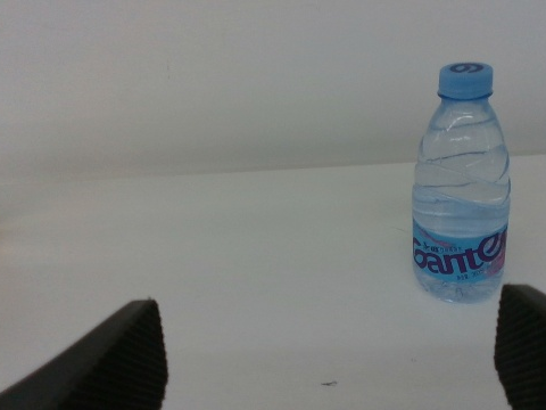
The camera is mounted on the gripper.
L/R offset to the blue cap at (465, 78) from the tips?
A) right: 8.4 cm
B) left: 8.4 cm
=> A)
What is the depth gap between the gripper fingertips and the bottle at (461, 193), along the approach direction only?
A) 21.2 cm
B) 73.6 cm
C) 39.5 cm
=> A)
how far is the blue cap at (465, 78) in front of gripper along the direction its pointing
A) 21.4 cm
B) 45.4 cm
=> A)
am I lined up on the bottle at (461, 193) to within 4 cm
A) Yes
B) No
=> B)
